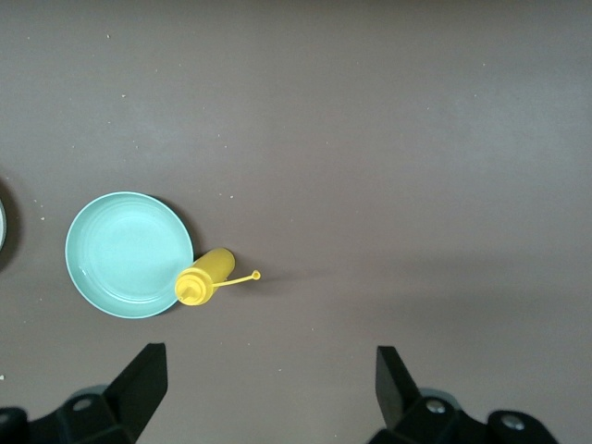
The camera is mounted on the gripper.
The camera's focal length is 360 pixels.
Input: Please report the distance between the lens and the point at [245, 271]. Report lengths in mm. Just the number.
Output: 568
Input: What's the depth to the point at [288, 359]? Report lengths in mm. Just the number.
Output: 586
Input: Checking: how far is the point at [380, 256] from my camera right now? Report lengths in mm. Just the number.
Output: 561
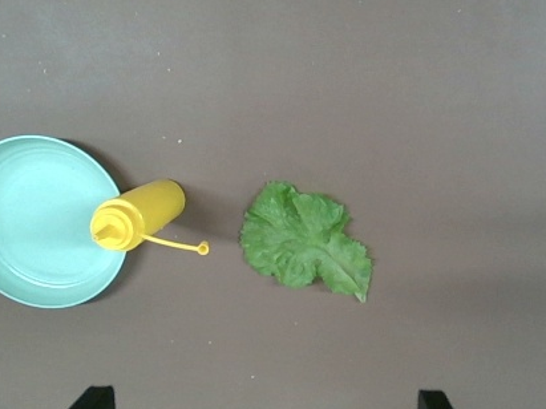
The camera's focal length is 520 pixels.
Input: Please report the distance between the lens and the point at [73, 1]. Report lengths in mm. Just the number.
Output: 560
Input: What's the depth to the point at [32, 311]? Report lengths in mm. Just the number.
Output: 637
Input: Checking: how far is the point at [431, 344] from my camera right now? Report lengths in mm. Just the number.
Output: 593
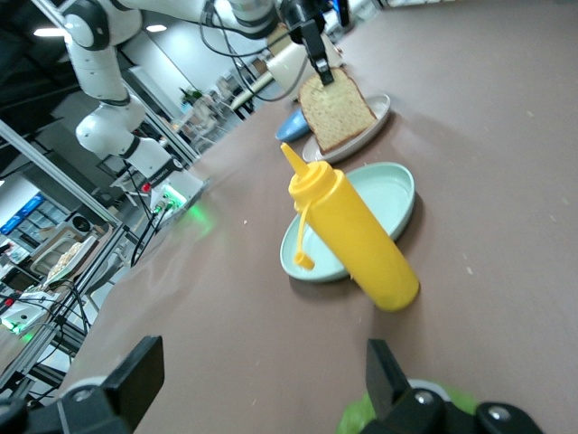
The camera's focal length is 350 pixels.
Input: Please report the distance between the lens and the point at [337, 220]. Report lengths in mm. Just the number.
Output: 266
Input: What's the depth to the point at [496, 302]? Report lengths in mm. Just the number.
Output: 262
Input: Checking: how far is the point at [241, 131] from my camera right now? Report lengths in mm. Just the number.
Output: 1542
